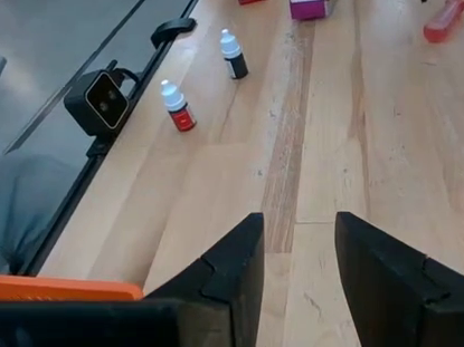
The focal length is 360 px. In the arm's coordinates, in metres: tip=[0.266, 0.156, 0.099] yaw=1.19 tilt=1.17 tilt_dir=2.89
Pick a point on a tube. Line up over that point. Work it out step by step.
Tube: at (443, 18)
Going straight down, the gripper lands at: (345, 343)
Error right in the picture: about 0.133 m
Error up in the picture: about 0.261 m
Picture right, in the arm's axes = (cos(yaw), sin(yaw)) = (cos(1.19), sin(1.19)) = (0.372, 0.928)
Picture up, in the arm's axes = (-sin(yaw), cos(yaw)) = (-0.928, 0.372)
Move = error right * picture right + error up * picture up = 0.133 * (0.372, 0.928) + 0.261 * (-0.928, 0.372) = (-0.193, 0.221) m
Goal = tip + move = (0.266, 0.156) + (-0.193, 0.221) = (0.073, 0.377) m
Length of the move = sqrt((-0.193)^2 + 0.221^2) = 0.293 m
Lined up before moving (within 0.02 m)? 0.293 >= 0.02, so no
